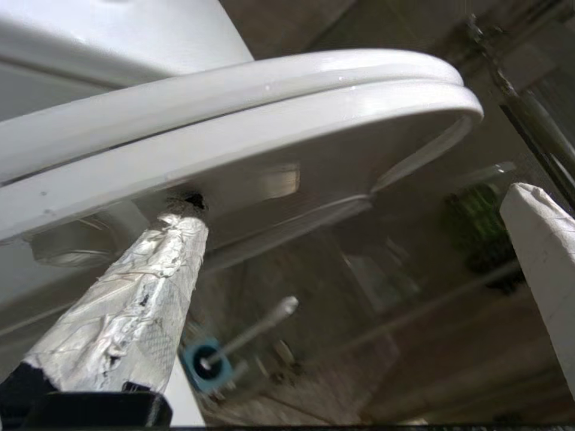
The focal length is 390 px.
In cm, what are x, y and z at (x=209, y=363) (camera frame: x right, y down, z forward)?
(-16.6, 31.3, 84.7)

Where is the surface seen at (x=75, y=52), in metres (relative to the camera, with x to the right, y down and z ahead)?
(-0.141, -0.109, 0.276)

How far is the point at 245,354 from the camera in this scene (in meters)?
0.860

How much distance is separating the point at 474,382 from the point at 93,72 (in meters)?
1.250

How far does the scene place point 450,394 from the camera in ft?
3.848

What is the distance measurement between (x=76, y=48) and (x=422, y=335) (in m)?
1.687

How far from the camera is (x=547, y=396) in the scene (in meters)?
1.012

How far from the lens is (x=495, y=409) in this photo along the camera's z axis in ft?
3.566

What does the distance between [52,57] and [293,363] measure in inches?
27.13

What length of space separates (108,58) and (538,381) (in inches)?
49.10

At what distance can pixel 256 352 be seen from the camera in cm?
84.7

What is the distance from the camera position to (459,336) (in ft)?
5.150

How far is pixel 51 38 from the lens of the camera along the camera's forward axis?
0.855 ft

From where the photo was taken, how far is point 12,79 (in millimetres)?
266

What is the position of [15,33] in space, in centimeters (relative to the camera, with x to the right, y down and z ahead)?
(-15.9, -10.6, 24.5)

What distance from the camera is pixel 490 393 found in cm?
110.2
